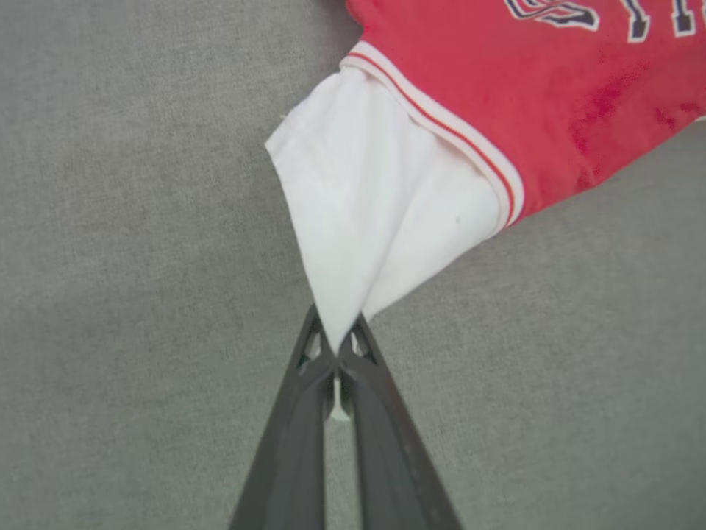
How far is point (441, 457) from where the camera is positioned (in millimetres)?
200

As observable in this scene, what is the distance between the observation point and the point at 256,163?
20.2cm

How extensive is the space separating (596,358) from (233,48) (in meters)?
0.283

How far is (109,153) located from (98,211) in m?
0.033

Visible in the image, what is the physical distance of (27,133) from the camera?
7.39 inches

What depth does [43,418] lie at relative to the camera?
17.9 cm

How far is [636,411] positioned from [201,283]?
10.42 inches

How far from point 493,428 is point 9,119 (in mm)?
324

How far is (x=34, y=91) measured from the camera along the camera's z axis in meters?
0.190

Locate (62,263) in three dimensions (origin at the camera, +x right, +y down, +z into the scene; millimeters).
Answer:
(-158, 0, 186)

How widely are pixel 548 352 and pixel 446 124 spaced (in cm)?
14.5

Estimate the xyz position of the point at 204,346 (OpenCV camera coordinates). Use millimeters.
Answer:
(-80, 44, 192)

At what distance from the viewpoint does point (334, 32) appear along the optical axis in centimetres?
21.7

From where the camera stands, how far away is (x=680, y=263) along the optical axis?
234 mm

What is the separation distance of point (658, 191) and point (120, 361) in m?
0.346

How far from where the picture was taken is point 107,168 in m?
0.191

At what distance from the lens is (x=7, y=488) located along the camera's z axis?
0.567 feet

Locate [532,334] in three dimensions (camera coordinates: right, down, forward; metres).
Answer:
(0.103, 0.040, 0.213)
